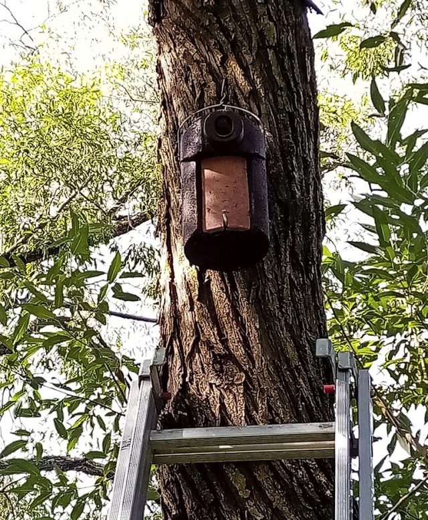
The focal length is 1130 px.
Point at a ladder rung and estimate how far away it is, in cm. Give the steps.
Pixel: (243, 444)
Endpoints: (151, 446), (333, 440)
Span in pixels = √((333 - 151)² + (446 - 440)²) = 182 px
Physical span ≈ 28.3 cm
Depth = focal length × physical span / span in pixels = 1130 × 28.3 / 182 = 175.7 cm
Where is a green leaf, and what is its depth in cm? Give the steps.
Pixel: (374, 145)
Endpoints: (351, 127), (398, 163)
Span in pixels = √((398 - 351)² + (163 - 127)²) = 59 px
Physical span ≈ 10.1 cm
Depth = focal length × physical span / span in pixels = 1130 × 10.1 / 59 = 193.4 cm
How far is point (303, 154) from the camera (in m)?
2.006
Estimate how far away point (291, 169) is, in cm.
197.8
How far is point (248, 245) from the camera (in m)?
1.896
